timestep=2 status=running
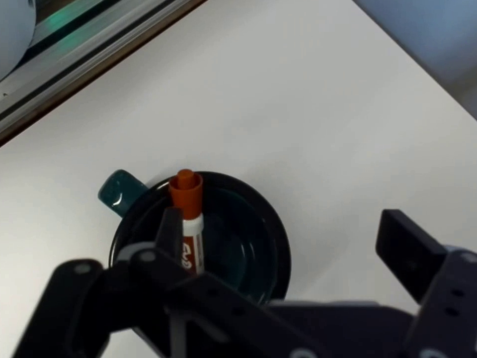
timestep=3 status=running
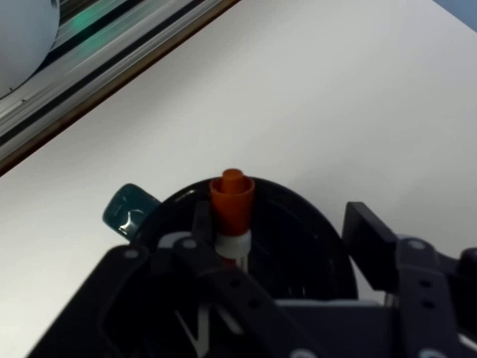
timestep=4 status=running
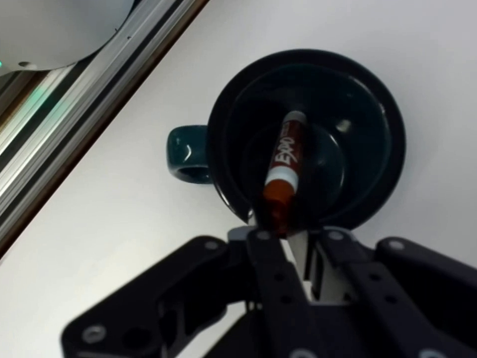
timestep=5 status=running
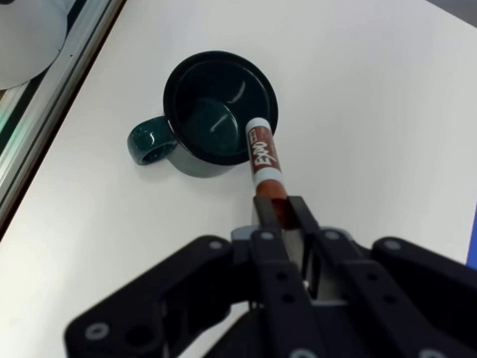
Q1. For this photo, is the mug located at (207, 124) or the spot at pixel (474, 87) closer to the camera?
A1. The closer one is the mug located at (207, 124).

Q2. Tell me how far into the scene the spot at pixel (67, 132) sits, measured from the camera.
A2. It's 35.9 cm away.

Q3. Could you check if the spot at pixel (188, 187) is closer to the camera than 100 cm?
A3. yes

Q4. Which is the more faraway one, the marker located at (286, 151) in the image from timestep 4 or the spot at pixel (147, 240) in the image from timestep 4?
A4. That would be the spot at pixel (147, 240) in the image from timestep 4.

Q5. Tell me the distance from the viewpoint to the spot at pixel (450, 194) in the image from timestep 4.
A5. It's about 27.5 cm away.

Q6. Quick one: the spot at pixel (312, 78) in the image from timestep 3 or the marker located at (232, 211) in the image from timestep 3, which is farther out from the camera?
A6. My answer is the spot at pixel (312, 78) in the image from timestep 3.

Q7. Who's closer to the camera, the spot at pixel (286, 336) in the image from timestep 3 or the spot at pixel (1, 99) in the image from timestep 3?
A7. The spot at pixel (286, 336) in the image from timestep 3, it seems.

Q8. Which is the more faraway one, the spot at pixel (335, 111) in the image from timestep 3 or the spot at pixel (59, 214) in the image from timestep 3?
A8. The spot at pixel (335, 111) in the image from timestep 3.

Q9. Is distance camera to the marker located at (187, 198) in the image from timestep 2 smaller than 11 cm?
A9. no

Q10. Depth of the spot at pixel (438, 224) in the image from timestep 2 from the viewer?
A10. It's 33.5 cm away.

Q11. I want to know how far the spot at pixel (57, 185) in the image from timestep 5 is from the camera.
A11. The depth is 34.7 cm.

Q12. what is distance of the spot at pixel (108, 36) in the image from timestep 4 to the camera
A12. It's roughly 26.9 cm from the lens.

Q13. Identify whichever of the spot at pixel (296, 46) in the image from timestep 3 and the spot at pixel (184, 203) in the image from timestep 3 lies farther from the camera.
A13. The spot at pixel (296, 46) in the image from timestep 3 is deeper.

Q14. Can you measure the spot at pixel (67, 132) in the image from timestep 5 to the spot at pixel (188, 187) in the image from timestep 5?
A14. Just about 13.5 cm.

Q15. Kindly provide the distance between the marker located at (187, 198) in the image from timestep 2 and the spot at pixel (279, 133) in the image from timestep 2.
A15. It comes to 15.7 cm.

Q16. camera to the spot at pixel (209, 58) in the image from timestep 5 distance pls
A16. That's 31.7 cm.

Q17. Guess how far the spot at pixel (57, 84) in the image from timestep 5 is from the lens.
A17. About 33.0 cm from the camera.

